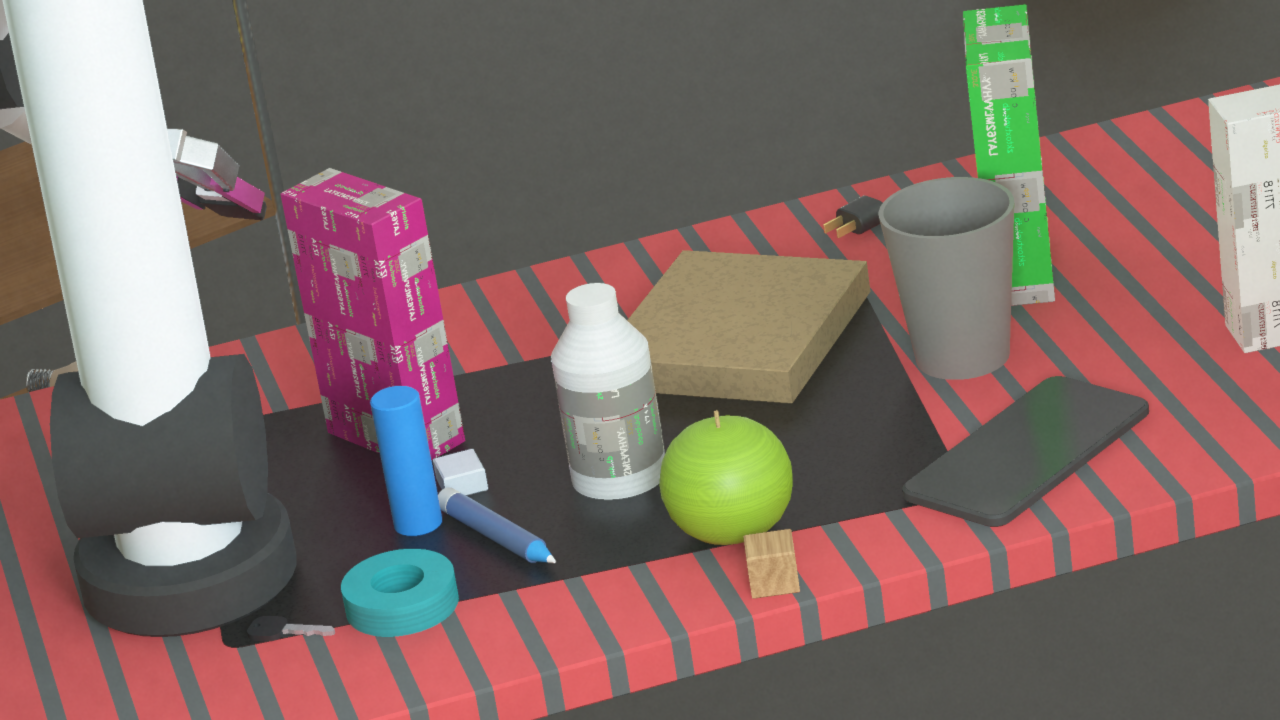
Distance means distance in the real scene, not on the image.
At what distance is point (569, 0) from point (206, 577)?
280.6 cm

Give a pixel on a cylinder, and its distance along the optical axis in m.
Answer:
(406, 460), 2.373 m

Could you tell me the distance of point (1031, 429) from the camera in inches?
94.27

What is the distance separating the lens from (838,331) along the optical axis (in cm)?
254.9

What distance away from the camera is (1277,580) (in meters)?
3.614

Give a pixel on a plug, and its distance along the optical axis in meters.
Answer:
[855,217], 2.672 meters

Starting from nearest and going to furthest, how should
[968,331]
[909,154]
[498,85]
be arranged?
[968,331] → [909,154] → [498,85]

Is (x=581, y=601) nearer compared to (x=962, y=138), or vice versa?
(x=581, y=601)

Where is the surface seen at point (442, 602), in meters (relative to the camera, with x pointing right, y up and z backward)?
(-0.115, -0.141, -2.303)

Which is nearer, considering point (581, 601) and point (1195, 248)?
point (581, 601)

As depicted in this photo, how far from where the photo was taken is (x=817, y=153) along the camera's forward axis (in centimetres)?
455.3

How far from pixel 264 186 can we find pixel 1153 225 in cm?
220.0

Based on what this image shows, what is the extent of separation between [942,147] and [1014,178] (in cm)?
201.4

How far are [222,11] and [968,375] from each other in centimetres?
285.0

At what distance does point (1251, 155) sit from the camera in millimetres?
2398

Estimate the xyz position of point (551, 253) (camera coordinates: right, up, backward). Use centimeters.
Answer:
(-9.9, 11.9, -441.8)

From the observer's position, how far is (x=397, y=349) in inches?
95.80

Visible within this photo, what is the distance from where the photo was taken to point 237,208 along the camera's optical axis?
103.18 inches

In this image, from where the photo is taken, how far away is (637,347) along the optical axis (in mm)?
2377
